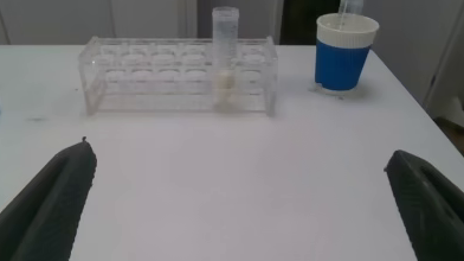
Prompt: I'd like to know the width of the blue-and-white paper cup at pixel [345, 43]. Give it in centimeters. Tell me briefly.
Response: The physical width of the blue-and-white paper cup at pixel [345, 43] comes out to 6.4 cm.

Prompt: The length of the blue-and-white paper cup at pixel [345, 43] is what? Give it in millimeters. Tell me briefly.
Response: Measured along its longest side, the blue-and-white paper cup at pixel [345, 43] is about 96 mm.

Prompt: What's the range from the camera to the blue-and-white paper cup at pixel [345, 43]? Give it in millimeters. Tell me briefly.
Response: From the lens, the blue-and-white paper cup at pixel [345, 43] is about 479 mm away.

